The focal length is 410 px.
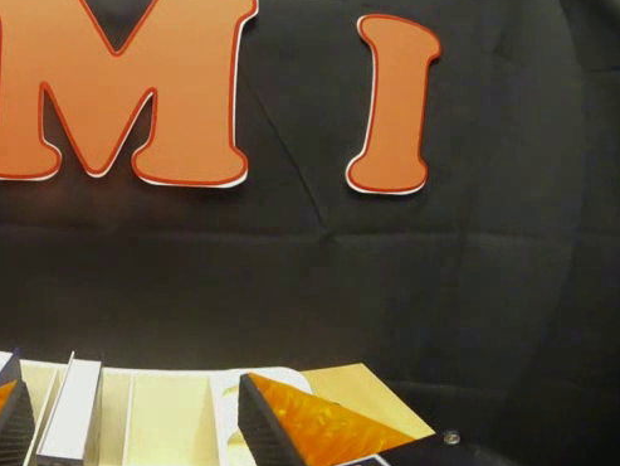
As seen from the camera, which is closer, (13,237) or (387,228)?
(13,237)

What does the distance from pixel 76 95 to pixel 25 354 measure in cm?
46.8

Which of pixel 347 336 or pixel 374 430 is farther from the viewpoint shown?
pixel 347 336

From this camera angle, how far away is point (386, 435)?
0.112 m

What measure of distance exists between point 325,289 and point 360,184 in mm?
191

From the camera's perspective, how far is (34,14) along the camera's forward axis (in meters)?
0.334

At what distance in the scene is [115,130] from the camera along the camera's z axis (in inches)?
16.71

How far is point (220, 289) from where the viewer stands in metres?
0.578

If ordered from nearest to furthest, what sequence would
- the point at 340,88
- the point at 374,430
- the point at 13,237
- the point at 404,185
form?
1. the point at 374,430
2. the point at 13,237
3. the point at 340,88
4. the point at 404,185

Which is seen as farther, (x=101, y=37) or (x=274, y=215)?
(x=274, y=215)

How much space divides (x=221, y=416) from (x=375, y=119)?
0.464 m

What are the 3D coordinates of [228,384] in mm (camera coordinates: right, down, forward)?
(-69, 173, 380)

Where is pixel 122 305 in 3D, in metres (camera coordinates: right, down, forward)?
(-0.262, 0.123, 0.529)

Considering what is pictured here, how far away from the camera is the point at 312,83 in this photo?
51.2 centimetres

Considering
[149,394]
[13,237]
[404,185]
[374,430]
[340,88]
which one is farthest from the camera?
[404,185]

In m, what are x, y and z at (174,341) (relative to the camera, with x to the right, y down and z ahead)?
(-0.200, 0.196, 0.588)

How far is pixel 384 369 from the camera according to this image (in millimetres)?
796

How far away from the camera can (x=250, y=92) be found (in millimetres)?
481

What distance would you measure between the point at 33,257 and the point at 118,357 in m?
0.233

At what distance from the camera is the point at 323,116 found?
53.4cm

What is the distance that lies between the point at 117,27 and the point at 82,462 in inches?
19.63

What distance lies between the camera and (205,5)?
416 mm

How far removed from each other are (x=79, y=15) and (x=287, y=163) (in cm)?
34.2
